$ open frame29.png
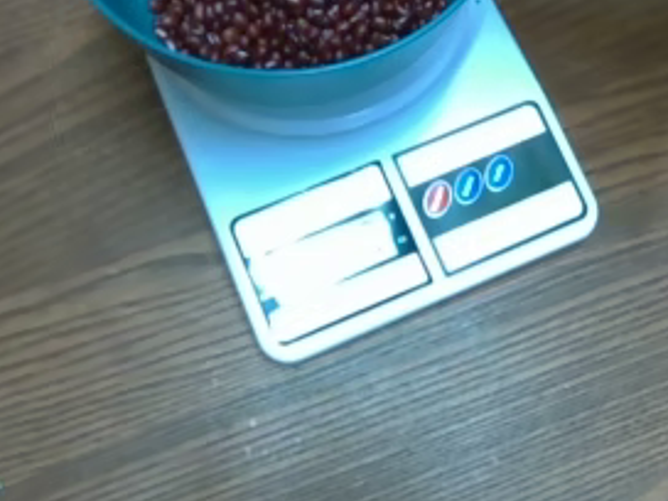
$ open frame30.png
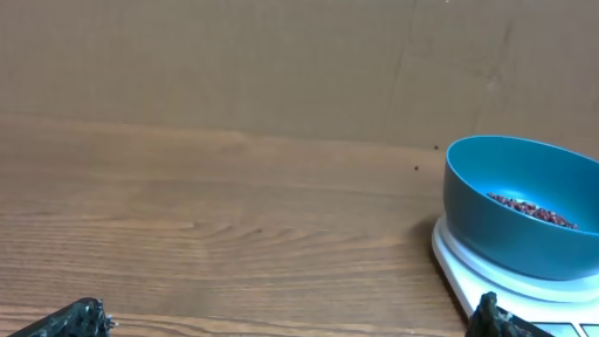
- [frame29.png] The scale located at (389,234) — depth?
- About 32.8 centimeters.
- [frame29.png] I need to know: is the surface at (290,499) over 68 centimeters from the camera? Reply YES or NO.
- NO.
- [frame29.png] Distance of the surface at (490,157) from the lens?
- About 33.3 centimeters.
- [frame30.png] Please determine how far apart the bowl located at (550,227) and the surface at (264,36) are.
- About 42.6 centimeters.
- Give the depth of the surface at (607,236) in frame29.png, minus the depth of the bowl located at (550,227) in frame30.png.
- 7.9 centimeters.
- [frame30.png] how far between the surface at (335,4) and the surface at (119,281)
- About 43.5 centimeters.
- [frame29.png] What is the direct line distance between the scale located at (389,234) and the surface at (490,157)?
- About 5.4 centimeters.
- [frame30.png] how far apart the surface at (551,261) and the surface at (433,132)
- About 36.4 centimeters.
